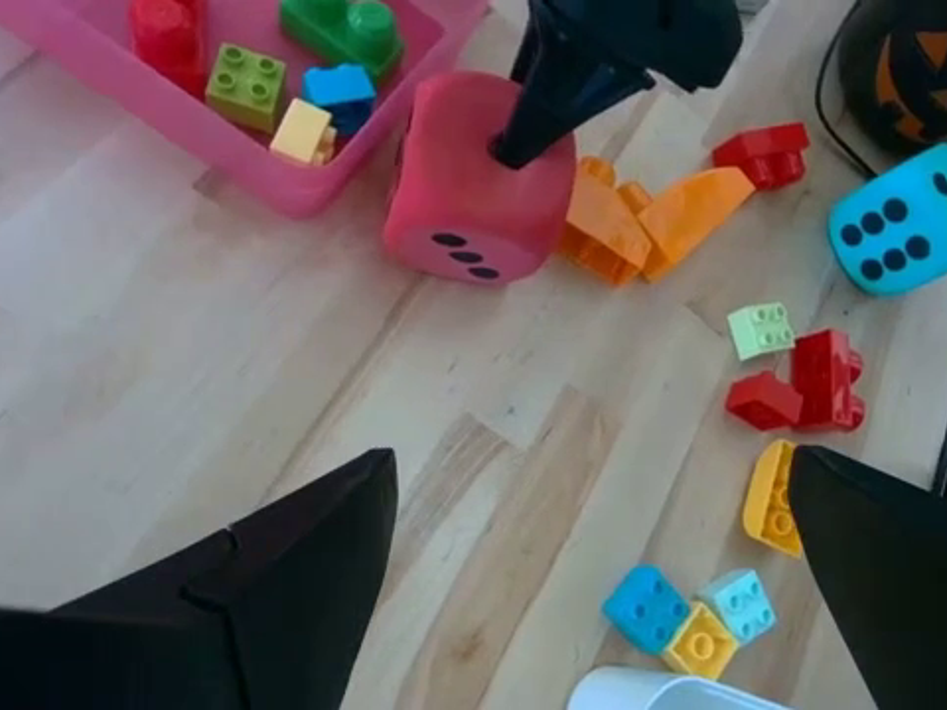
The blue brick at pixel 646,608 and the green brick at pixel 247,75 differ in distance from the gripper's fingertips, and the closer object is the blue brick.
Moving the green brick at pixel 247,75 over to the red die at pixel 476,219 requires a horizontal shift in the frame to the right.
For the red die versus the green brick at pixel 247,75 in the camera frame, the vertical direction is down.
